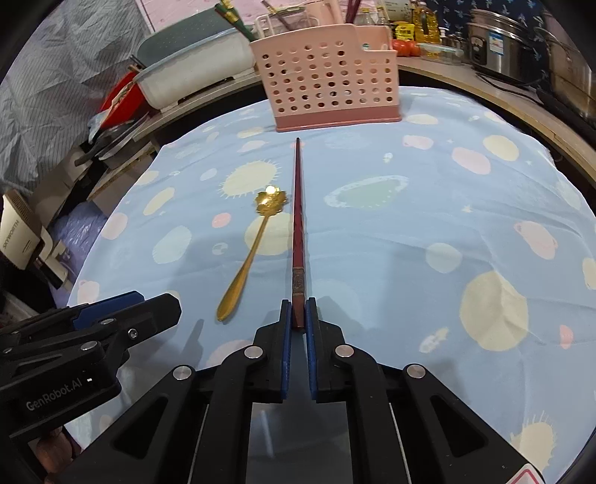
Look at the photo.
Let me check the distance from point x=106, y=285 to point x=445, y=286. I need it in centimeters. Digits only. 31.1
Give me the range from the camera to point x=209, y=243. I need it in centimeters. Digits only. 18.6
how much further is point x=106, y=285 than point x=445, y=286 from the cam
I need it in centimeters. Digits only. 7.3
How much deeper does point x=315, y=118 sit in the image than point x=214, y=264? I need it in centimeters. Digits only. 11.3
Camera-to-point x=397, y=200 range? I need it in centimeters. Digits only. 16.8
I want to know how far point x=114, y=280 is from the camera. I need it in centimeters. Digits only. 19.0
